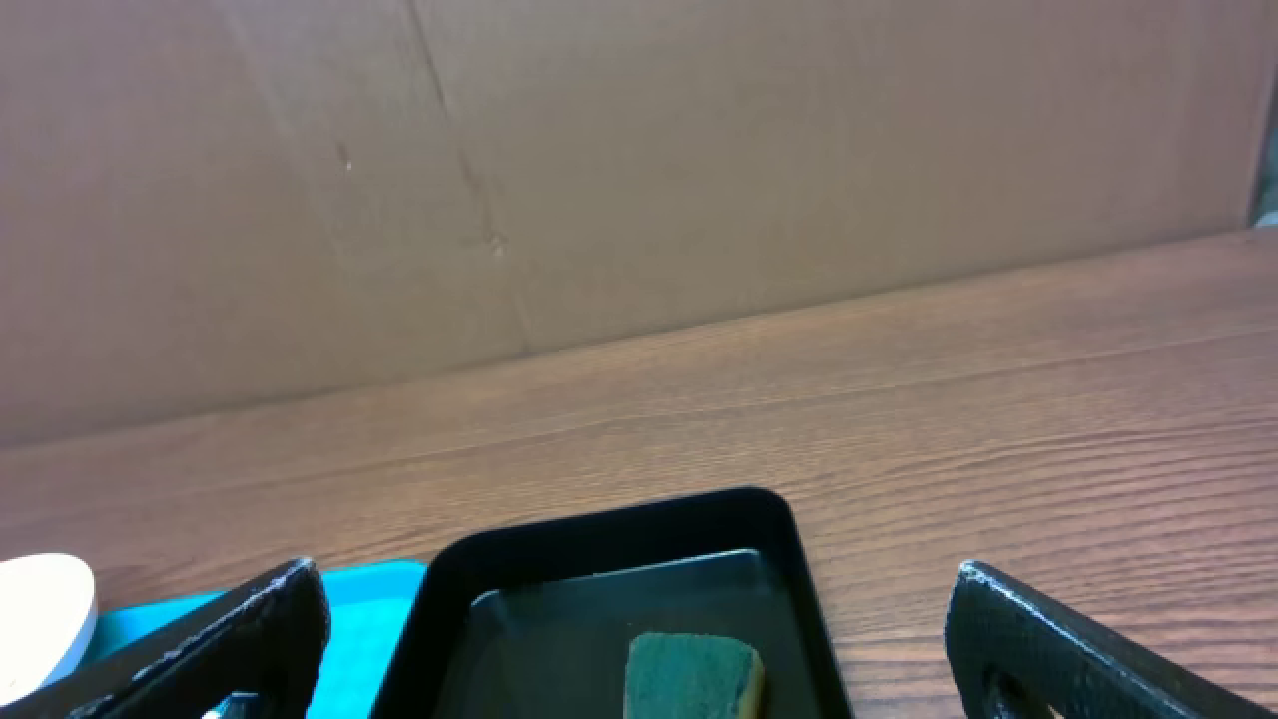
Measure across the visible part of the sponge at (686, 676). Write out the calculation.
Physical span ≈ 5.4 cm
Edge pixels: (626, 676), (761, 676)
Apparent span = 761 - 626 = 135 px
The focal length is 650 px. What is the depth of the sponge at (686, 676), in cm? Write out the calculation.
Depth = focal length · physical span / apparent span = 650 · 5.4 / 135 = 26.0 cm
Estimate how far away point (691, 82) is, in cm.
52.9
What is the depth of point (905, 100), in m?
0.528
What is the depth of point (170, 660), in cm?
6.5
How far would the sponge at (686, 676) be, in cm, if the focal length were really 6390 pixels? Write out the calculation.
Depth = focal length · physical span / apparent span = 6390 · 5.4 / 135 = 255.6 cm
